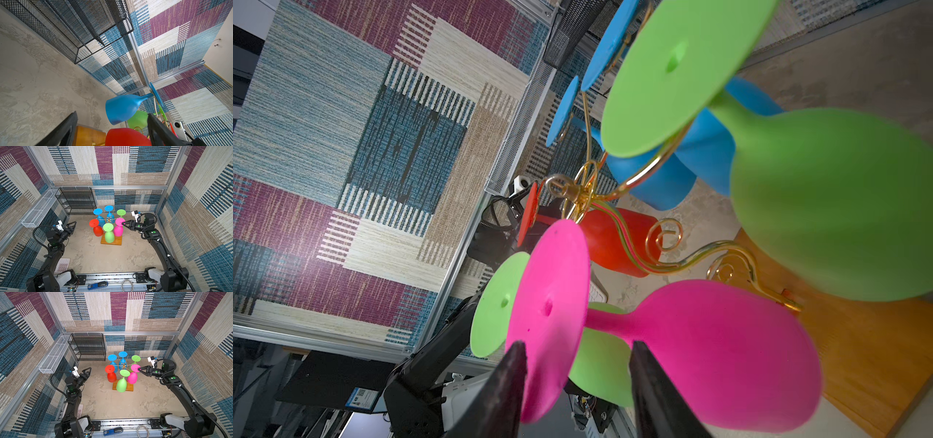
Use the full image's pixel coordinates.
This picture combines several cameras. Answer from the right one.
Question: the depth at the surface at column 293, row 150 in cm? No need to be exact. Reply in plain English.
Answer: Measured from the camera, the surface at column 293, row 150 is 60 cm away.

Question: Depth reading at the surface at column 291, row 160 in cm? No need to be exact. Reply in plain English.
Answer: In camera coordinates, the surface at column 291, row 160 has a depth of 60 cm.

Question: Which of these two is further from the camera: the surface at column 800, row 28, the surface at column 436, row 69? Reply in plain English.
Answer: Comparing how far the surface at column 800, row 28 and the surface at column 436, row 69 are from the camera, the farther is the surface at column 436, row 69.

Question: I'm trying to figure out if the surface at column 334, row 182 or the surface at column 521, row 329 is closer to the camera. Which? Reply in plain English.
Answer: For the surface at column 334, row 182 versus the surface at column 521, row 329, closer to the camera is the surface at column 521, row 329.

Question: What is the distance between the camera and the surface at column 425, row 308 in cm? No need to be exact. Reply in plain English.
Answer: The camera depth at the surface at column 425, row 308 is 76 cm.

